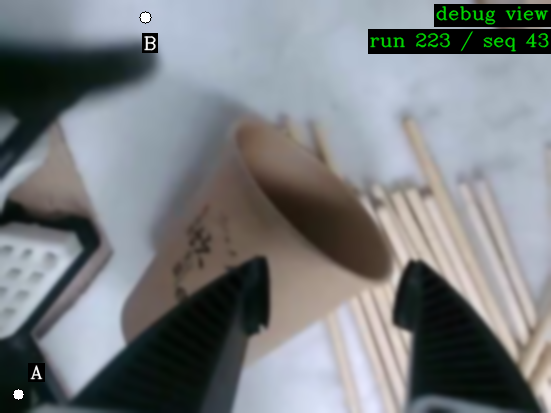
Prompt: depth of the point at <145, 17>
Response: approx. 18.9 cm

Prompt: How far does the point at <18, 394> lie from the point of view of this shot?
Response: approx. 22.7 cm

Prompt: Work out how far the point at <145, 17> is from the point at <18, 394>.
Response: approx. 18.3 cm

